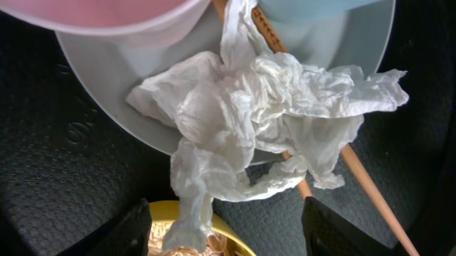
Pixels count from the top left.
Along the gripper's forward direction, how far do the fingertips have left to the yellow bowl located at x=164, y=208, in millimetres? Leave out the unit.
30
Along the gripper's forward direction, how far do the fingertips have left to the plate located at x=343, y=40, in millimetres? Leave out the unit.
95
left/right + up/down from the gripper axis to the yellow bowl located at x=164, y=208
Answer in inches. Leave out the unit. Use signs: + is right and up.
[-1.4, -1.2]
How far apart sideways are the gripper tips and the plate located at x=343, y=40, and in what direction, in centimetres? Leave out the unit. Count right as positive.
7.8
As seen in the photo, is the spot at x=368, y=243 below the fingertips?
yes
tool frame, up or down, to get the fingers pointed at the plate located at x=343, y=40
up
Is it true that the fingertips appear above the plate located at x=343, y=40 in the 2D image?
no
